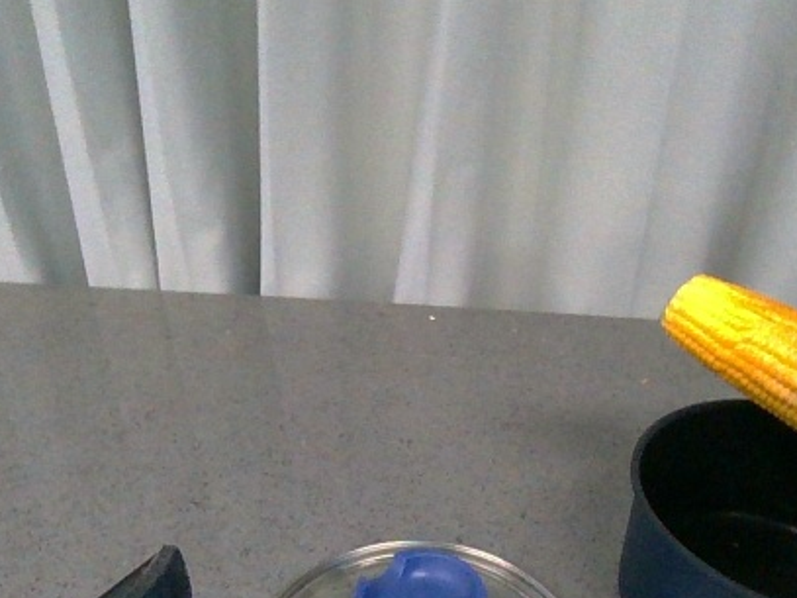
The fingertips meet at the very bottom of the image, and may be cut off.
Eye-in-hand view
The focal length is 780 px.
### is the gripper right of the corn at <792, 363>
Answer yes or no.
No

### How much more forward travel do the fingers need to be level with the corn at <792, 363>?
Approximately 25 centimetres

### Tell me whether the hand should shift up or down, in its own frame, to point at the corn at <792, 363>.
Down

